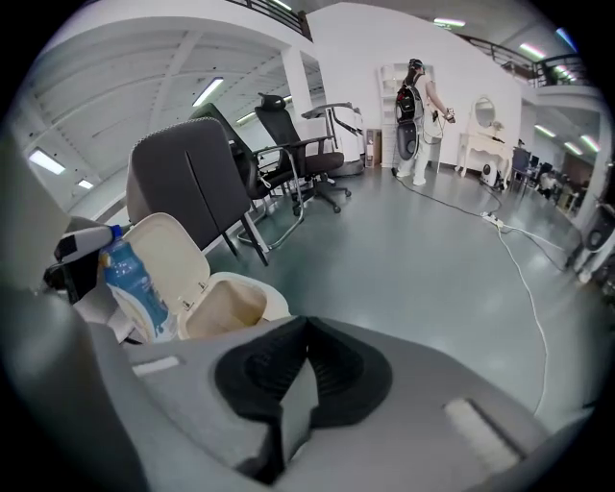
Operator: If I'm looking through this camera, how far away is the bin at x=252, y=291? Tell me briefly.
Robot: Its depth is about 13.8 in.
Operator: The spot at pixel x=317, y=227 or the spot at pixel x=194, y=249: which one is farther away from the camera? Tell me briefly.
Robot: The farther one is the spot at pixel x=317, y=227.
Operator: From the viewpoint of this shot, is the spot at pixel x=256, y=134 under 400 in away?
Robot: Yes
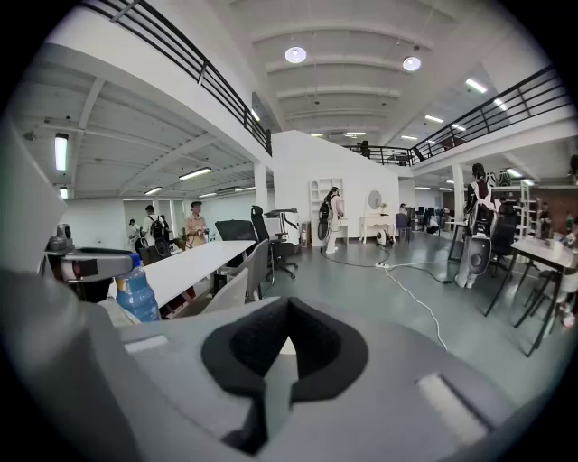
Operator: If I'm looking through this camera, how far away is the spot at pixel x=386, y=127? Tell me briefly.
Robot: Its depth is about 221.5 in.
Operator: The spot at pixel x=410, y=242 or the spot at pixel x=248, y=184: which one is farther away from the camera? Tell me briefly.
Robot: The farther one is the spot at pixel x=248, y=184.
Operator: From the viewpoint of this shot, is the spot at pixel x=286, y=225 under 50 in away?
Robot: No
